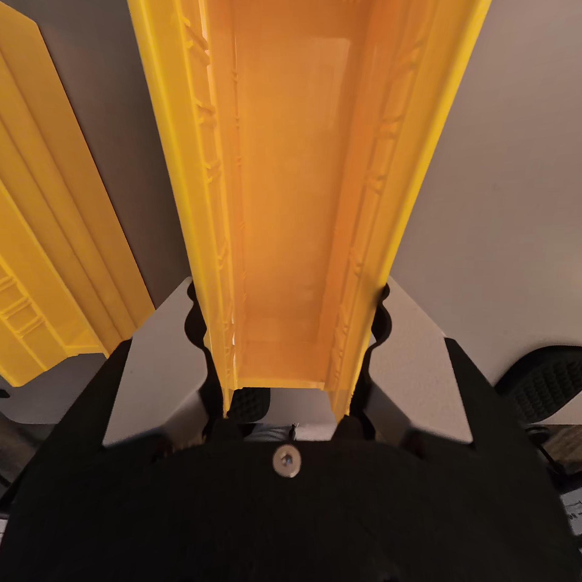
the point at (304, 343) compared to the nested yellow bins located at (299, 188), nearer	The nested yellow bins located at (299, 188)
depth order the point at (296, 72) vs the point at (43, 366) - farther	The point at (43, 366)
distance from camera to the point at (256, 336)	26.3 cm
